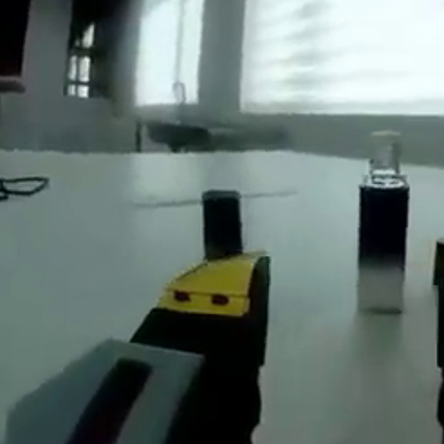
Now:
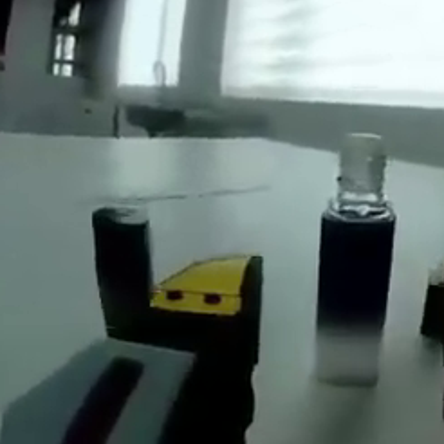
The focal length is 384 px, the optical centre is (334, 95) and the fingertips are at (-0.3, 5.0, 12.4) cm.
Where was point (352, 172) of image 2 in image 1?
[375, 155]
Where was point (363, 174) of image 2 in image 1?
[384, 157]
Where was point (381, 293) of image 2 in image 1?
[401, 249]
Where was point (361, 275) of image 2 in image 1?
[385, 228]
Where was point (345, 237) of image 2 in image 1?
[373, 202]
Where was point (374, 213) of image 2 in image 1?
[393, 183]
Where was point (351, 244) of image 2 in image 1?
[377, 207]
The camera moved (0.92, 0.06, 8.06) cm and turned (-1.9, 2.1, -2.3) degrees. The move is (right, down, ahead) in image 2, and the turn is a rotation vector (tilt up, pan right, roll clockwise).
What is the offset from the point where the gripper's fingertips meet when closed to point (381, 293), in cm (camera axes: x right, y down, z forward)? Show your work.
Match in image 1: (401, 249)
Lens distortion: too large to triangulate
Depth: about 14.1 cm
Right of the camera: about 1.9 cm
Down from the camera: about 8.1 cm
From the fingertips = (right, down, depth) - fingertips = (1.9, 8.1, 14.1) - (-0.3, 5.0, 12.4) = (2.2, 3.1, 1.7) cm
Would the fingertips close on that exact spot? no
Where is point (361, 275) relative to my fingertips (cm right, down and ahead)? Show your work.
Match in image 1: (385, 228)
Lens distortion: too large to triangulate
Depth: about 13.8 cm
Right of the camera: about 1.1 cm
Down from the camera: about 7.0 cm
From the fingertips = (right, down, depth) - fingertips = (1.1, 7.0, 13.8) - (-0.3, 5.0, 12.4) = (1.4, 2.0, 1.4) cm
Would the fingertips close on that exact spot? no
